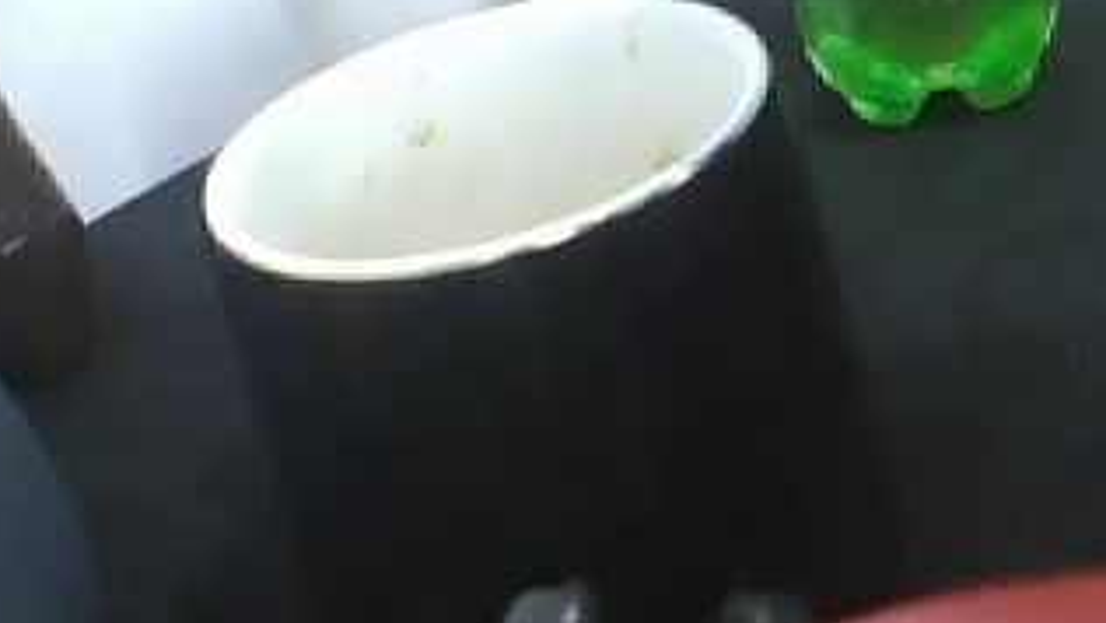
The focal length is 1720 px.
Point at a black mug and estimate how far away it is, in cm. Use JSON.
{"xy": [533, 306], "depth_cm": 20.0}
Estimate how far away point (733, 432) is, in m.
0.21
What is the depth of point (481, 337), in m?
0.20
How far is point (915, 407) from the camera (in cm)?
29.1
